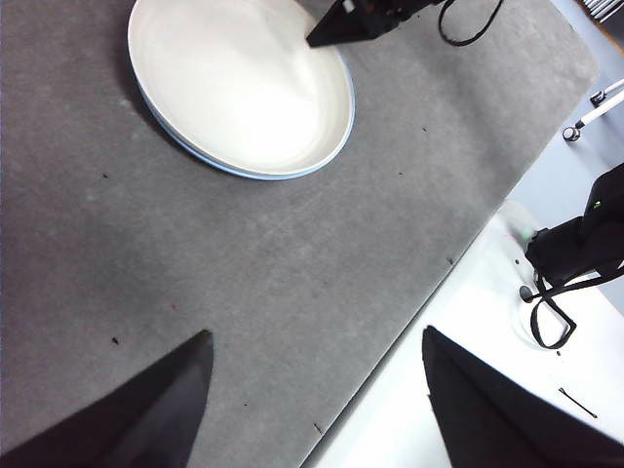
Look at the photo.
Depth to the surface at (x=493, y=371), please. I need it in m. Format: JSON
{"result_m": 0.095}
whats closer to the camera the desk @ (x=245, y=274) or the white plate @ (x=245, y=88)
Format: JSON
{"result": "desk"}
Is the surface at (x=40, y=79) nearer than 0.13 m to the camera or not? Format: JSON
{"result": false}
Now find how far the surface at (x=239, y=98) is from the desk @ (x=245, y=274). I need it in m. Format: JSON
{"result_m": 0.168}
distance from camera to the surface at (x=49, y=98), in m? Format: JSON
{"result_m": 0.334}
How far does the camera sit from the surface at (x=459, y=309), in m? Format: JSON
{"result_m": 0.446}
